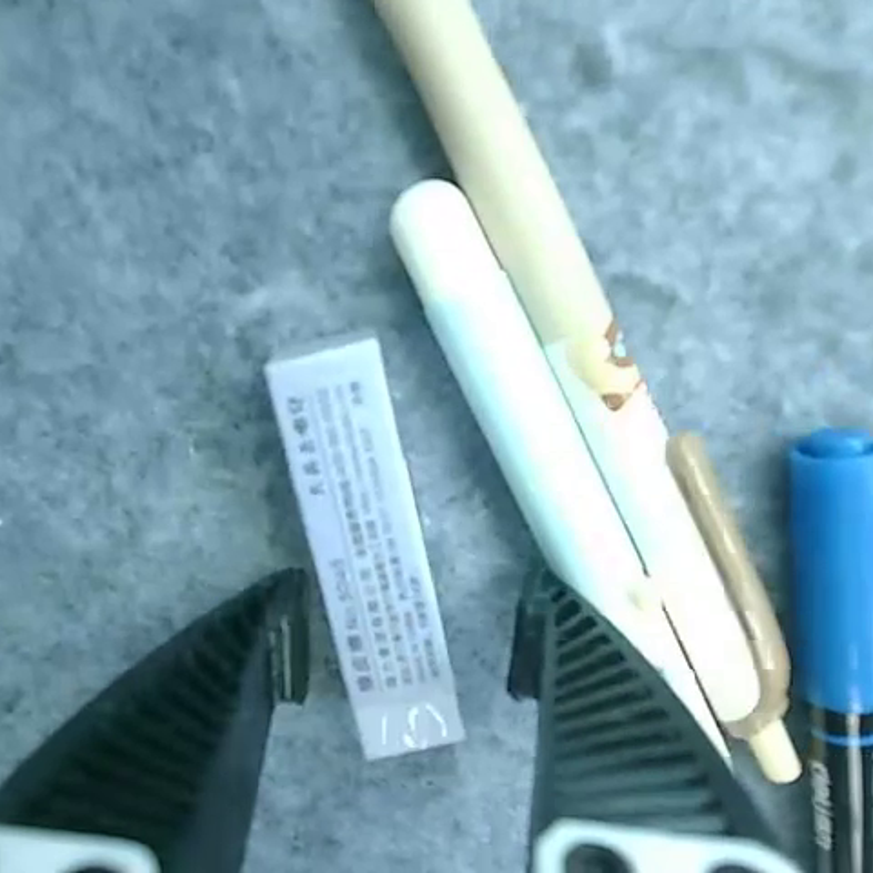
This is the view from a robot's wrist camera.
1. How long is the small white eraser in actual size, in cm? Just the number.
6.6
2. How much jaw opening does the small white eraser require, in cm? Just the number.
1.7
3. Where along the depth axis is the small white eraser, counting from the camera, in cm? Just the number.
12.4
